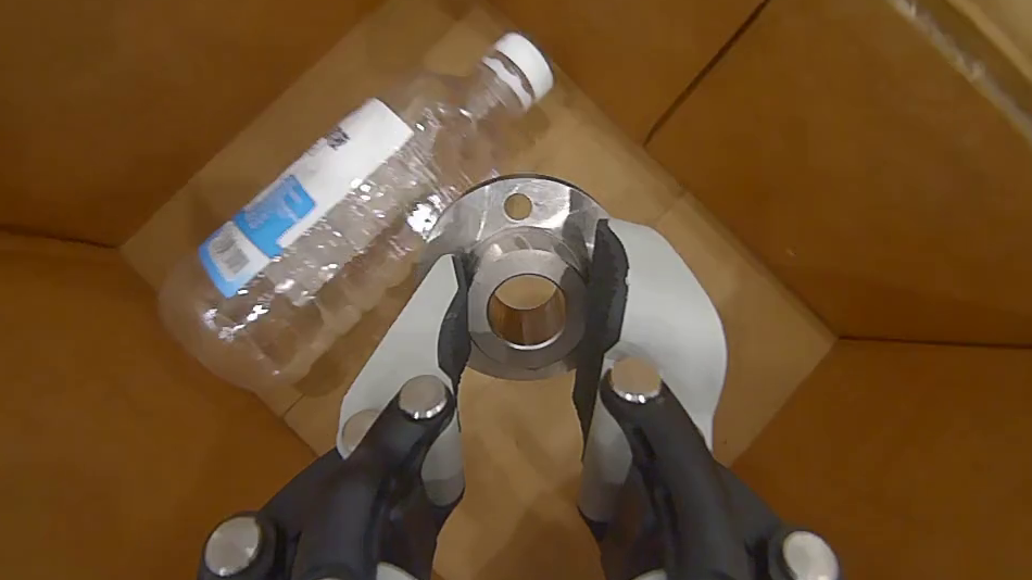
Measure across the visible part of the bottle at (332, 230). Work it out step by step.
Real size ≈ 18.8 cm
Opposite edges: (199, 359), (528, 41)
Size in pixels = sqrt((528 - 199)^2 + (359 - 41)^2) = 458 px
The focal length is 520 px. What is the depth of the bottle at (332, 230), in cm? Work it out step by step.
Distance = focal length * real size / size in pixels = 520 * 18.8 / 458 = 21.3 cm
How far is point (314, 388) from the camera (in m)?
0.248
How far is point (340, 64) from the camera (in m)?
0.260
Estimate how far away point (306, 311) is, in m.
0.212
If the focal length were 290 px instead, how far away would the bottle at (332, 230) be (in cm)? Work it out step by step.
Distance = focal length * real size / size in pixels = 290 * 18.8 / 458 = 11.9 cm
